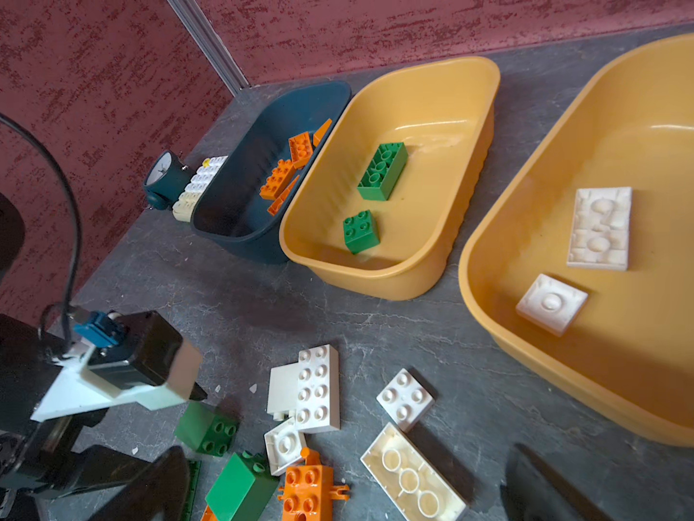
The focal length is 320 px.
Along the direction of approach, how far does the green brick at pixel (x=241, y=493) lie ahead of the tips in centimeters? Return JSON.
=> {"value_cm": 9}
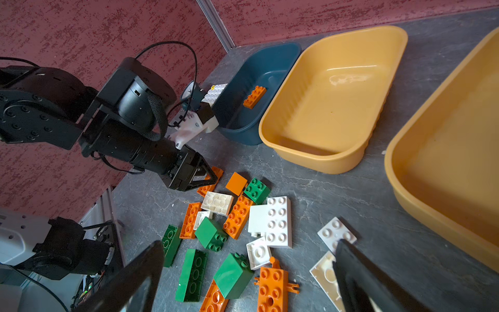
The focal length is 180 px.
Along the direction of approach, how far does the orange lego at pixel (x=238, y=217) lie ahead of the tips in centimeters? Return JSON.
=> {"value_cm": 16}
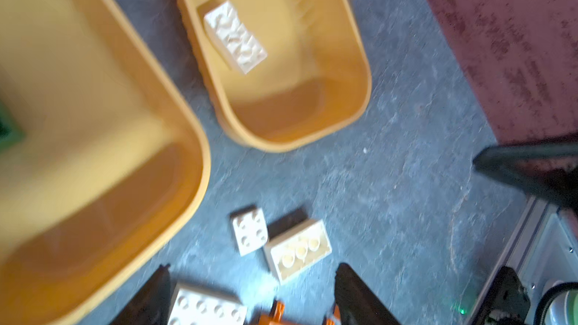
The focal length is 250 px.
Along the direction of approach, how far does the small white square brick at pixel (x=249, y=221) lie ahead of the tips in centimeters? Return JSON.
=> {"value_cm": 12}
